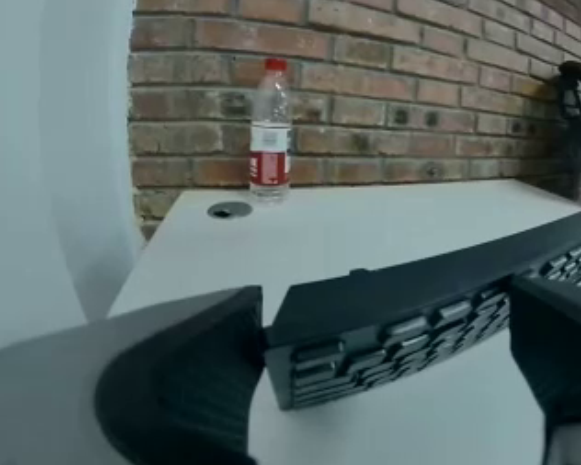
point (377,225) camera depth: 39.3 centimeters
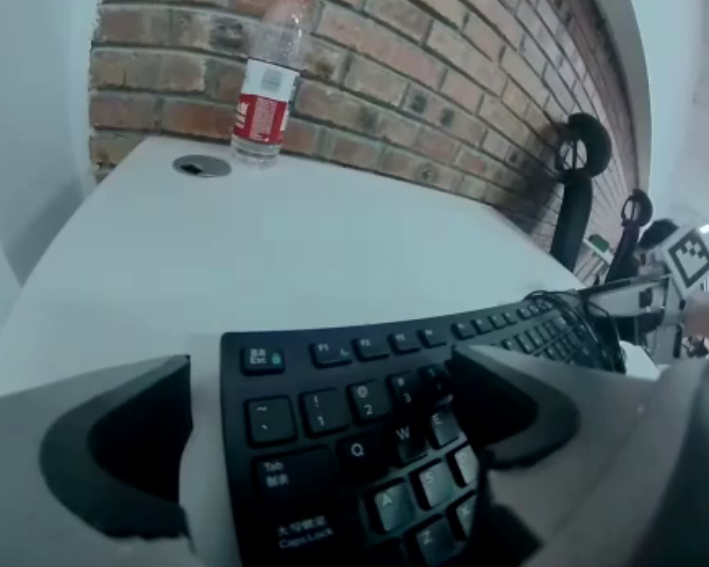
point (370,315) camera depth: 17.3 centimeters
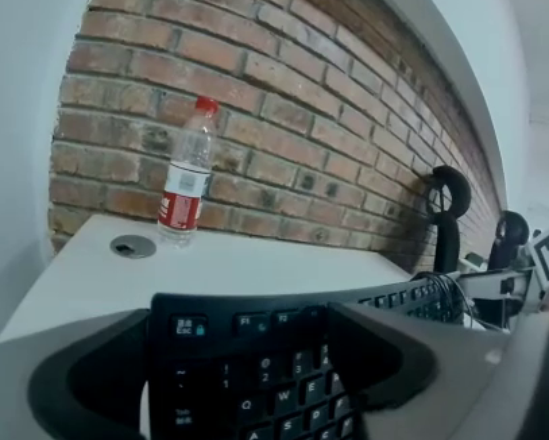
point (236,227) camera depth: 41.5 centimeters
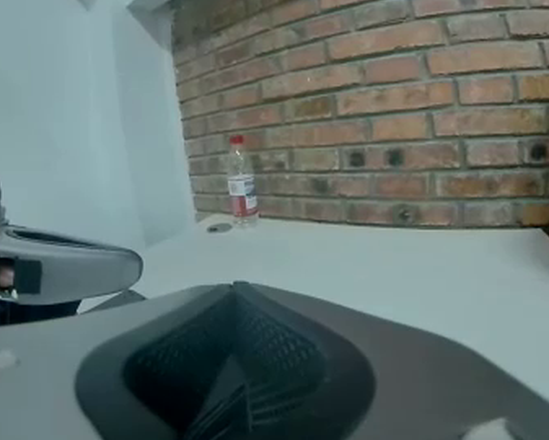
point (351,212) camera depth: 55.0 centimeters
